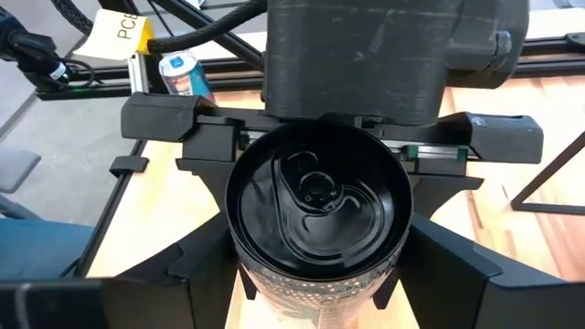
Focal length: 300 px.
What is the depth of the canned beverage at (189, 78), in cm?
37.5
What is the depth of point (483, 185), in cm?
36.8
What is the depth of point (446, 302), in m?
0.071
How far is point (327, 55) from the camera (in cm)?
7.2
